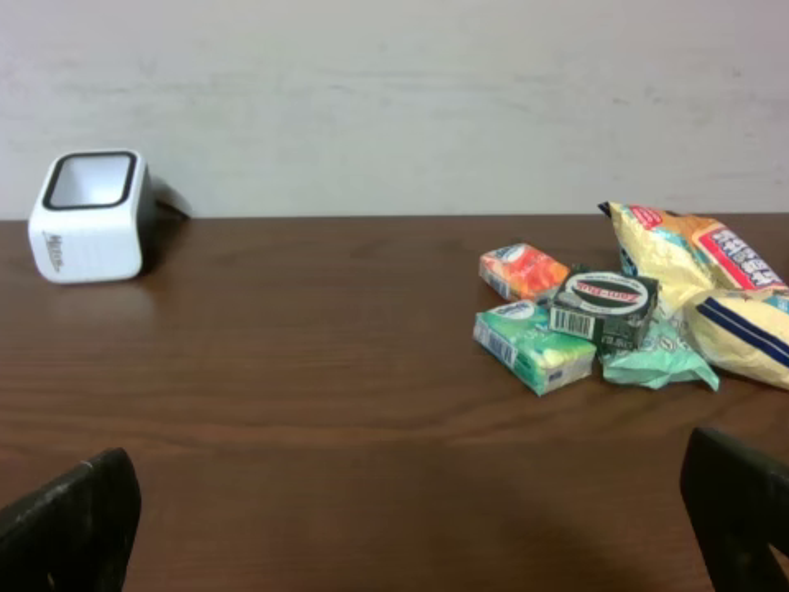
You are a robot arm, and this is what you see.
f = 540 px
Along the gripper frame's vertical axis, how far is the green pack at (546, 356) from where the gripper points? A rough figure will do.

Down by 11 cm.

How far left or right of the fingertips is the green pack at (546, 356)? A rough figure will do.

Right by 10 cm.

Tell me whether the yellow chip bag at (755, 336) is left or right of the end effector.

Right.

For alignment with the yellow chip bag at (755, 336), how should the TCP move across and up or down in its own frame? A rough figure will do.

Right by 23 cm and down by 10 cm.

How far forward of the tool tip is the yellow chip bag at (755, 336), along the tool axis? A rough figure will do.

23 cm.

